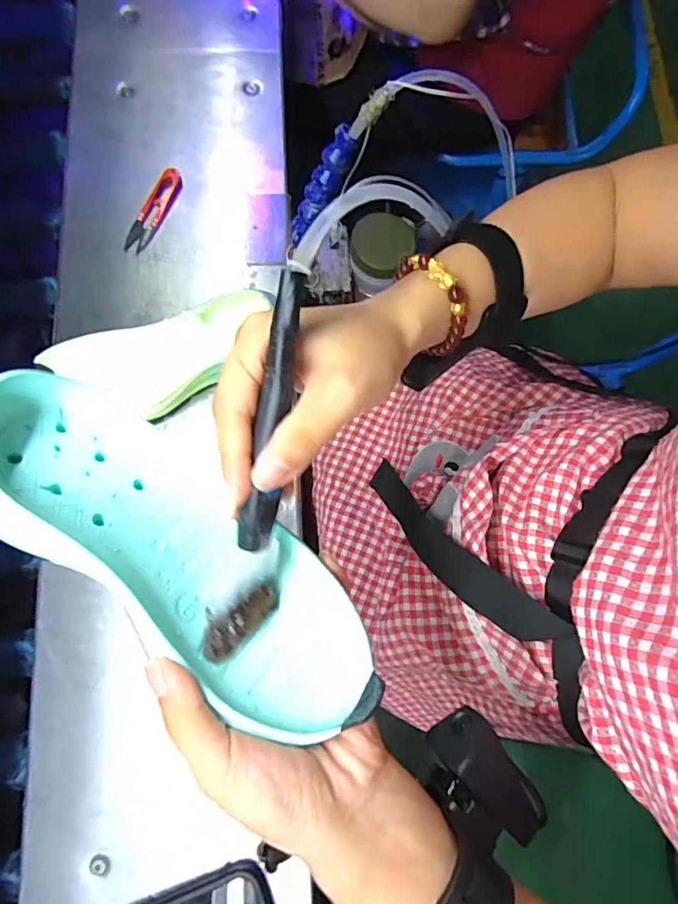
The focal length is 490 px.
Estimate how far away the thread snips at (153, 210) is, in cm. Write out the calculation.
Endpoints: (176, 168), (127, 251)
Real span ≈ 10.3 cm
Span in the image = √((176 - 127)² + (251 - 168)²) = 96 px
Distance from the camera = focal length · real span / span in the image = 490 · 10.3 / 96 = 52.6 cm
